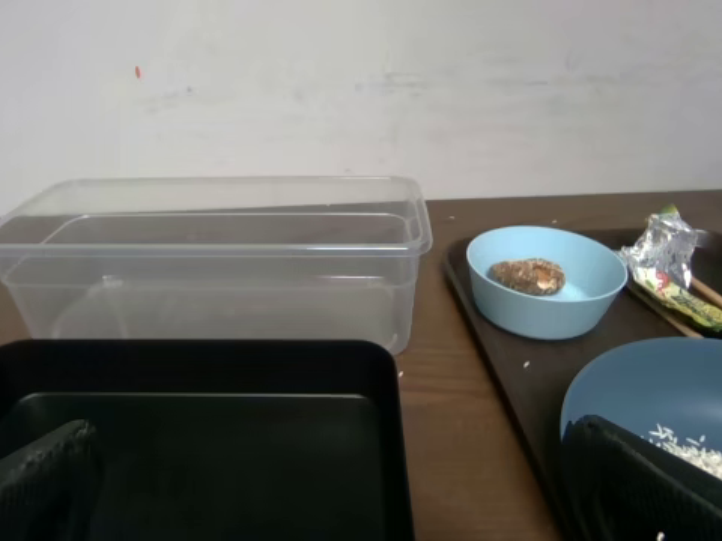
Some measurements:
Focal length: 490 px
depth from camera for the point at (597, 335)
(Unit: meters)
=> approximately 0.389 m
How far into the scene is the white wall near (300, 90), counting from the camera, in meters?
=> approximately 0.557 m
For the point at (86, 87) and the point at (113, 230), how much farther from the camera is the first, in meters?
=> approximately 0.091 m
The point at (280, 353) vs the point at (497, 269): is the first one farther from the camera? Yes or no?
=> no
the depth at the point at (313, 280), in meters?
=> approximately 0.325 m
From where this photo was taken, how far away is the point at (551, 77), in meters?
=> approximately 0.571 m
